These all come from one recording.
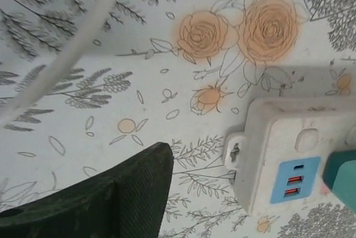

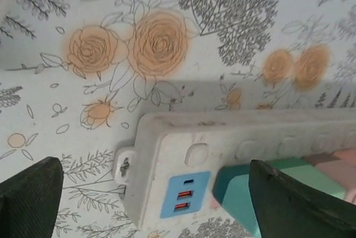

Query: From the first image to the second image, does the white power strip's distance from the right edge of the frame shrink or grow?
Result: Grow.
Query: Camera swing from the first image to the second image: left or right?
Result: Right.
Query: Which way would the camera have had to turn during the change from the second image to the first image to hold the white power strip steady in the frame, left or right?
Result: Right.
